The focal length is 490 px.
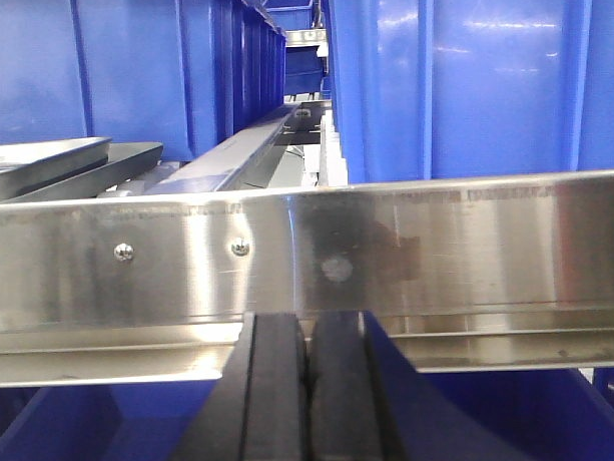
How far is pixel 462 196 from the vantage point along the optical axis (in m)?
0.22

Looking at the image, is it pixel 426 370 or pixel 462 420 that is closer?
pixel 462 420

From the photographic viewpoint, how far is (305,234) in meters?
0.23

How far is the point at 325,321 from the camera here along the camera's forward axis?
0.347ft

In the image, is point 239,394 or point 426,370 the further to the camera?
point 426,370

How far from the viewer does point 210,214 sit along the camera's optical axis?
0.23 metres

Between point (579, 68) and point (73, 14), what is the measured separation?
41.4 centimetres

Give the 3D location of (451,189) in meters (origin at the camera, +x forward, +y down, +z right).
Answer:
(0.220, -0.018, 0.064)

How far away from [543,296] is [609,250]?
0.04 metres

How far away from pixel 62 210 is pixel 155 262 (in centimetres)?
4.8

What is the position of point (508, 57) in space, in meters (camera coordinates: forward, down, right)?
(0.235, -0.082, 0.096)

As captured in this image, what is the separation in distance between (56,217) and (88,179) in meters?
0.12

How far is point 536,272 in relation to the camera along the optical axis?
0.23 m

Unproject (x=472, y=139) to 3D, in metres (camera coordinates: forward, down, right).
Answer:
(0.248, -0.046, 0.083)

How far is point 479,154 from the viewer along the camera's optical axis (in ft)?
0.82

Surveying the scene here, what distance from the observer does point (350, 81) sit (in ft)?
0.84

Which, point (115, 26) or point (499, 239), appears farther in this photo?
point (115, 26)

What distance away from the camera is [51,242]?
0.774 feet

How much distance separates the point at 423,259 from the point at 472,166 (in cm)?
5.8

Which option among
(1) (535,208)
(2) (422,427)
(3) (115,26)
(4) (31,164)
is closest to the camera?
(2) (422,427)

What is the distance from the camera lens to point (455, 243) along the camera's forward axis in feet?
0.76

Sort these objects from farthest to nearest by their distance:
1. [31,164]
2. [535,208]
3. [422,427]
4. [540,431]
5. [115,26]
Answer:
[540,431]
[115,26]
[31,164]
[535,208]
[422,427]

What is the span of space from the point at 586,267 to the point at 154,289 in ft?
0.67
